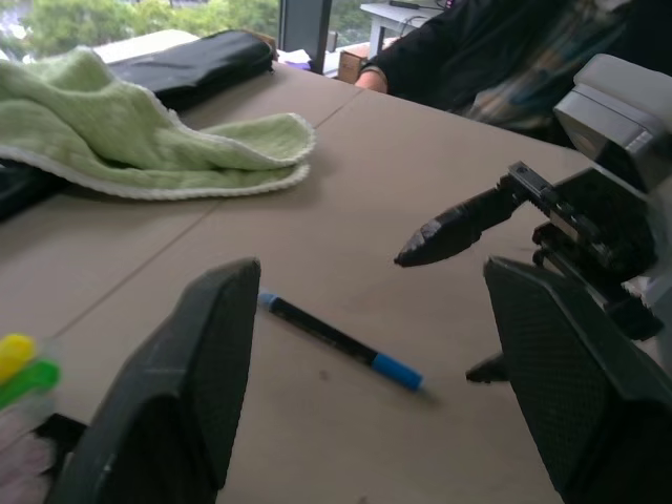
Can you measure pixel [578, 175] to pixel [567, 313]? [centimetres] -> 15.9
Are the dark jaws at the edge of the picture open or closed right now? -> Open
I need the actual distance from the pen located at [338, 341] to pixel [310, 16], not the on-screen one. [centimetres] -> 106.6
What's the z-distance of pixel [153, 133] from the camera? [centimetres] -> 34.8
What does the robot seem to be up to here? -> Picking up a marker
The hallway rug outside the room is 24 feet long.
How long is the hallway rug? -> The hallway rug is 24 feet long.
Can you tell how far the pen located at [338, 341] is from the camera? [centimetres] -> 25.3
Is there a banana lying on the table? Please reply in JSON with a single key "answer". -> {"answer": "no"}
